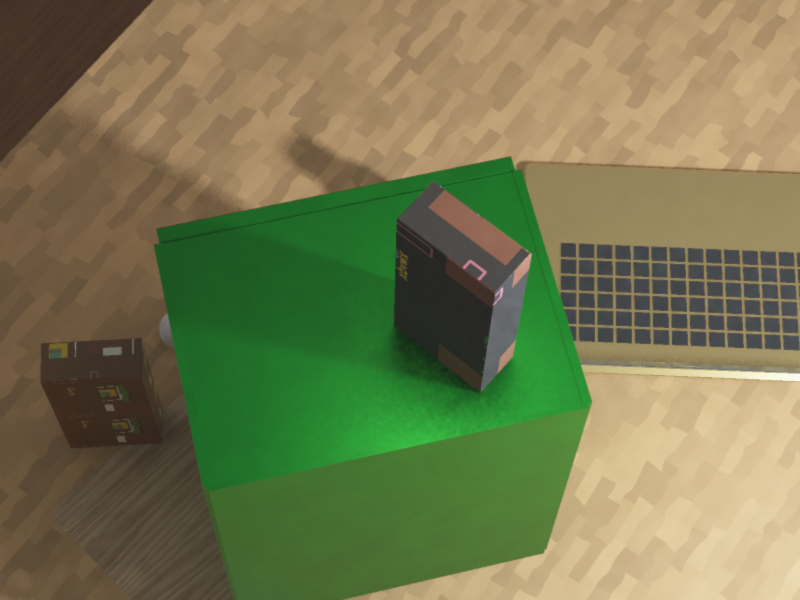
the box located at <102, 392> z distance from camera (meters) = 1.63
camera range to the laptop located at <675, 268> (meters) = 1.84
nearer item, the spot at <747, 225> vs the spot at <293, 566> = spot at <293, 566>
the spot at <405, 311> distance to camera (meters) = 1.35
closer one (the spot at <47, 328>, the spot at <305, 467>) = spot at <305, 467>
